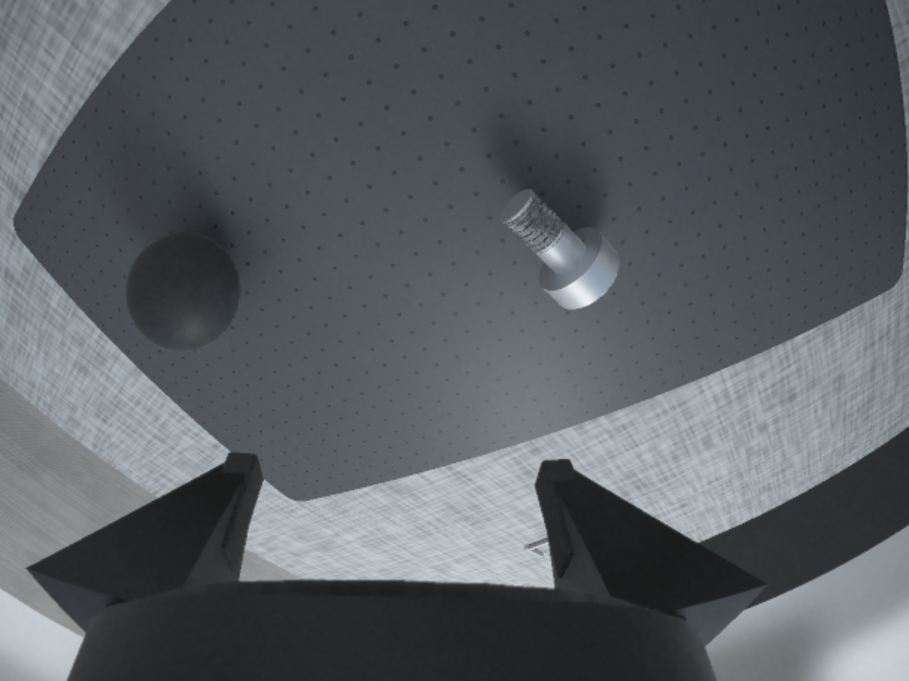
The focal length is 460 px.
To line the gripper up with the ball near (182,291), it should move 8.0 centimeters left and 1.1 centimeters up.
The straight-line distance between the gripper tips and the bolt near (562,252) is 9.9 centimeters.
From the fingertips, the nearer of pixel (790,361) and pixel (391,300) is pixel (391,300).
Looking down the gripper's axis, the fingertips are behind the ball near (182,291) by 7.4 centimeters.
